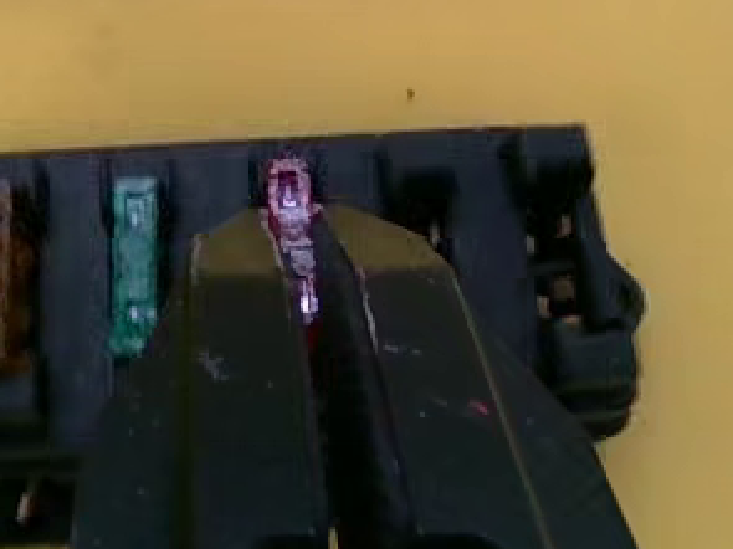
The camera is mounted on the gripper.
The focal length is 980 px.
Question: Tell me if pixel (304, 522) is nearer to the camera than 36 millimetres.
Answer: No.

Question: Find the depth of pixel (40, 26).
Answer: 139 millimetres.

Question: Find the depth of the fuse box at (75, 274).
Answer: 113 millimetres.

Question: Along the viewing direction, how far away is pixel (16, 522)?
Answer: 115 millimetres.

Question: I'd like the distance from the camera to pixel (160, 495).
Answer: 63 millimetres.

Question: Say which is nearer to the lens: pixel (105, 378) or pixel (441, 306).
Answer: Pixel (441, 306).

